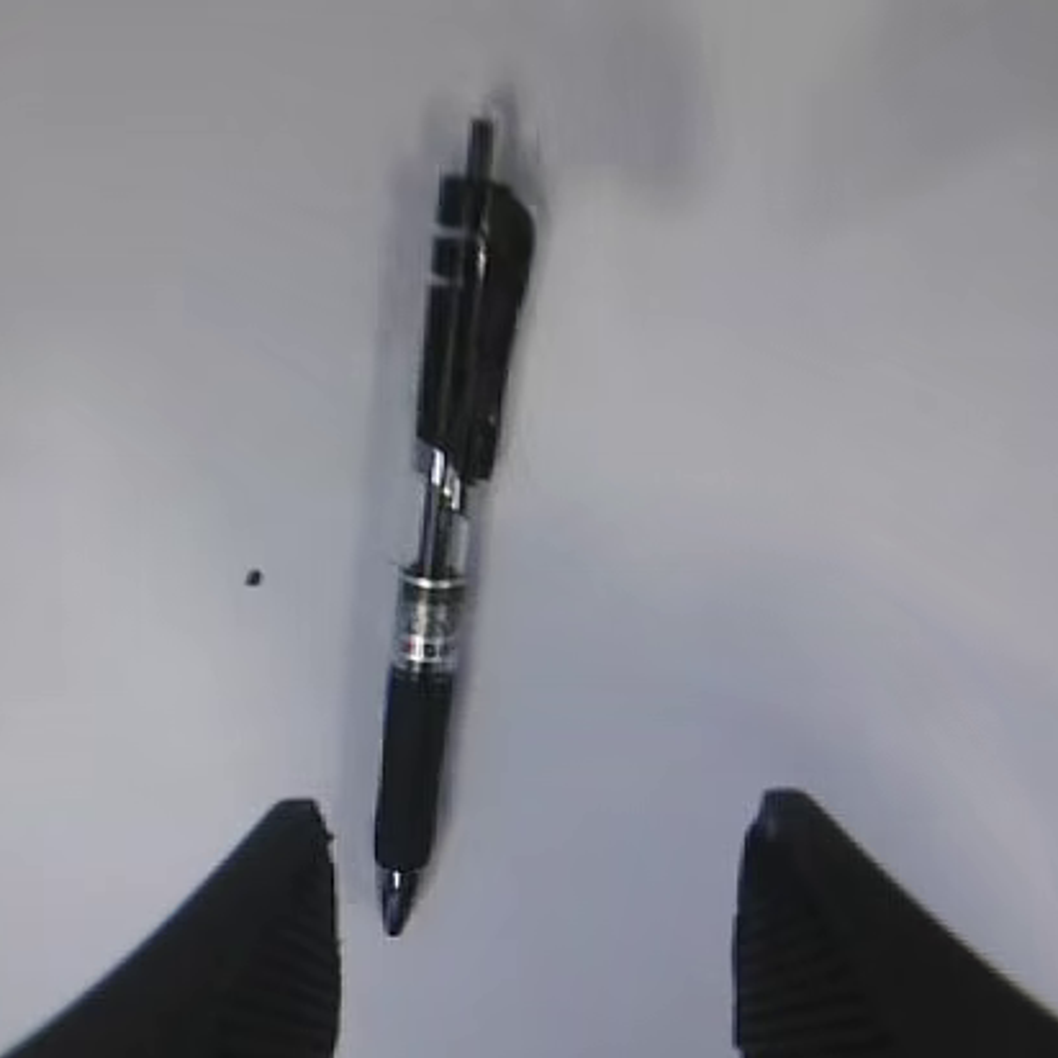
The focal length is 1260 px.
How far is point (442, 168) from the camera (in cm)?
20.5
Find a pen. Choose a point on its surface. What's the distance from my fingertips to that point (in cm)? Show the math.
Where the fingertips would meet: pixel (529, 832), depth ≈ 12.1 cm
Pen: pixel (481, 242), depth ≈ 20.0 cm
Ahead = object depth - fingertip depth = 20.0 - 12.1 = 7.9 cm
Right of the fingertips ≈ -0.8 cm
Down from the fingertips ≈ -7.7 cm
Total distance = √(ahead² + right² + down²) = √(7.9² + (-0.8)² + (-7.7)²) = 11.1 cm
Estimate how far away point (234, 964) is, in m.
0.087
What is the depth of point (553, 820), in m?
0.240
